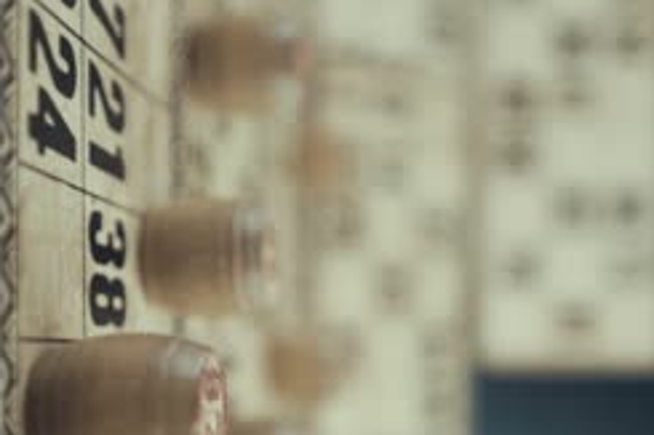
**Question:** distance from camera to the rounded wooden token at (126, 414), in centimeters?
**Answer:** 15.4

